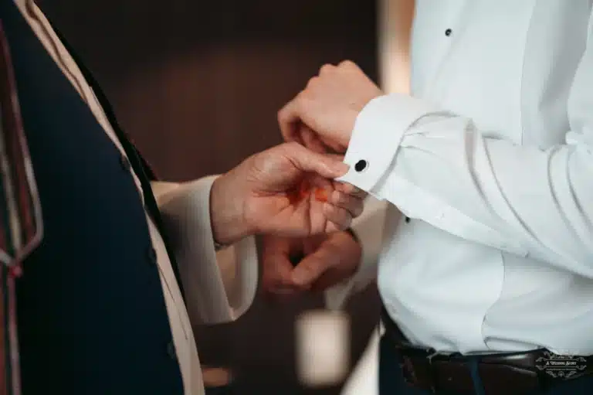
**please estimate depth for point column 112, row 271
[mm] A rough figure will do. Return JSON.**
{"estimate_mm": 877}

**Quick one: depth of the shirt cuff located at column 380, row 137? [mm] A rough figure will do. Return JSON.**
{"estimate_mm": 912}

**Camera distance of point column 560, row 328? [mm] A rough figure will do. Return JSON.**
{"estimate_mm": 936}

**What's the camera's distance to point column 61, row 170? [mm] A rough figure will do. Return JSON.**
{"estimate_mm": 847}

**How far does the camera sit from point column 347, row 107? [mm] A rough figure will do. Return JSON.**
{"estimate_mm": 966}

**How much is the distance from the shirt cuff located at column 380, row 137 to point column 112, row 271? [mm] A rough figure will do. Return JSON.**
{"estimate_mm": 280}

